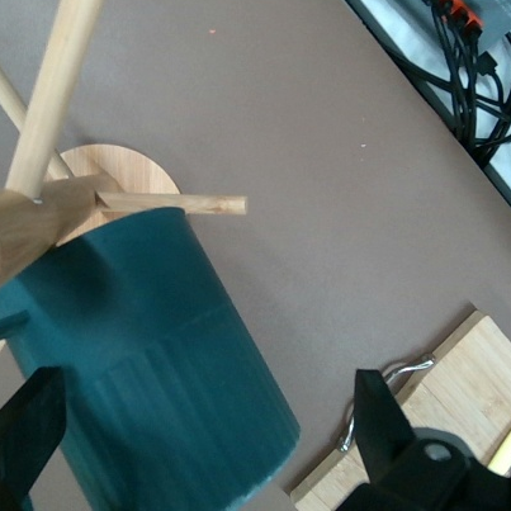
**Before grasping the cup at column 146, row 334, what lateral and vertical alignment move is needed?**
left by 1.9 centimeters and up by 2.5 centimeters

